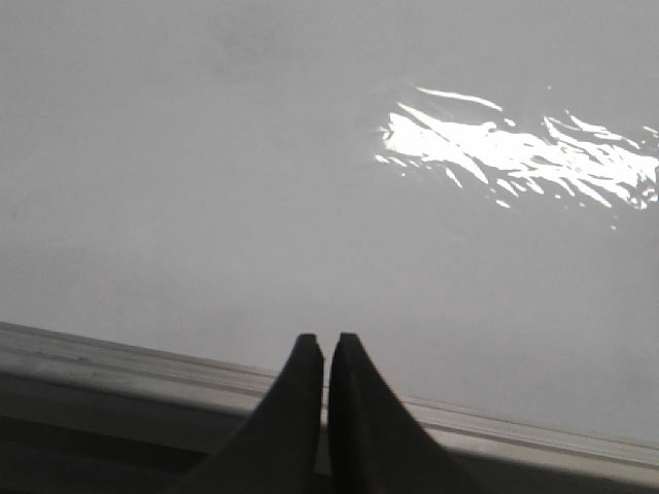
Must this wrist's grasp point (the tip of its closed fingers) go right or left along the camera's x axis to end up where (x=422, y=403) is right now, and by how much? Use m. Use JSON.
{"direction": "right", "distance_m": 0.041}

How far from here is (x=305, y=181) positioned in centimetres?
24.5

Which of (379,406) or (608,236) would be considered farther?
(608,236)

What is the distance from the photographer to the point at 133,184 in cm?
23.9

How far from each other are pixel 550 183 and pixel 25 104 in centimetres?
25.6

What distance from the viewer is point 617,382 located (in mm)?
231

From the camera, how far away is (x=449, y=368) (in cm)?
22.8

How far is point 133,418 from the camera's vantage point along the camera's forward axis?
21.8 cm

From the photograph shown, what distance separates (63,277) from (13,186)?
0.161ft

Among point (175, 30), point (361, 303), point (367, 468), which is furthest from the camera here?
point (175, 30)

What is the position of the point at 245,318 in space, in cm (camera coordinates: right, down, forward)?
(-3.8, 4.1, 22.8)

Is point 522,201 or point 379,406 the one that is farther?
point 522,201

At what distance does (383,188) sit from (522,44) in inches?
4.35

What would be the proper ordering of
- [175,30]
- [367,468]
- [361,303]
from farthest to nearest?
1. [175,30]
2. [361,303]
3. [367,468]

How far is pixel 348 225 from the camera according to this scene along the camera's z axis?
0.790 feet

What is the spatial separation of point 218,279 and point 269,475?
0.568ft

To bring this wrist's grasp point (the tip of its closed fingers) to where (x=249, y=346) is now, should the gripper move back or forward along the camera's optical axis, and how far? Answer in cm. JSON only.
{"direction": "forward", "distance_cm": 10.9}

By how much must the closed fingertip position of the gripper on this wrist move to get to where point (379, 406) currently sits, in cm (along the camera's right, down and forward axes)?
(0.8, -0.4, -3.4)

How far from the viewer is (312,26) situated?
0.866ft

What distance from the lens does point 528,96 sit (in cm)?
26.3

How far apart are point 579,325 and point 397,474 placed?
0.202 meters

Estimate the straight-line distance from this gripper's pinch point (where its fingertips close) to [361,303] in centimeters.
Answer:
11.7

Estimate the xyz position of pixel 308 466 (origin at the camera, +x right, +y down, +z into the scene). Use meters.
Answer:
(-0.003, 0.031, 0.066)

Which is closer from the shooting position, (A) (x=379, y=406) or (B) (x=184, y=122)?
(A) (x=379, y=406)

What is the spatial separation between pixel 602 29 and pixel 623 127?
0.057 meters

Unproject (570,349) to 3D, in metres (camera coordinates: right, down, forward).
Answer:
(0.110, 0.056, 0.233)

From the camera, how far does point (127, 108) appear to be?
24.6 cm
